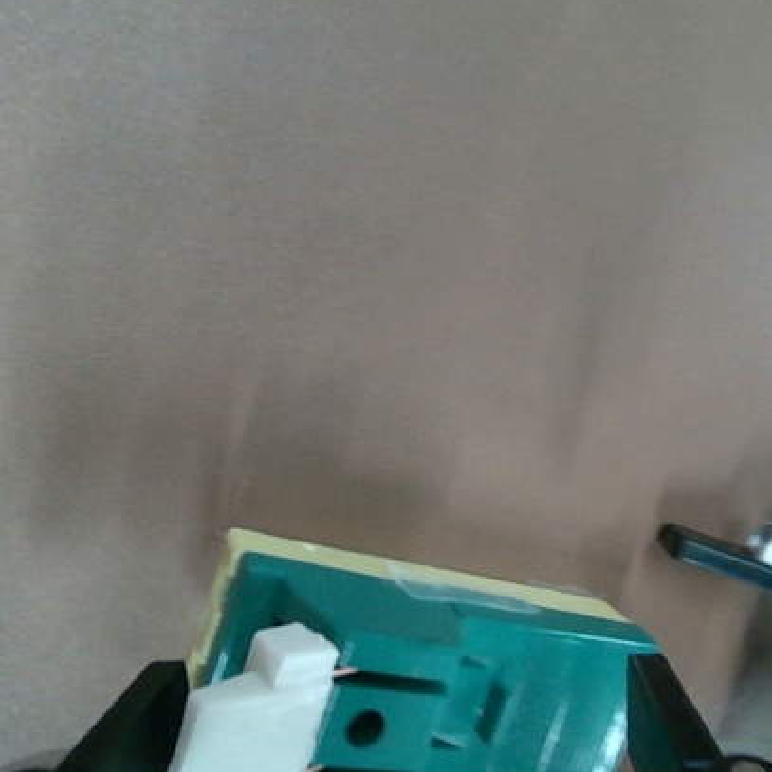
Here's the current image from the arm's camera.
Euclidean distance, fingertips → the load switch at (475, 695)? 2.4 centimeters
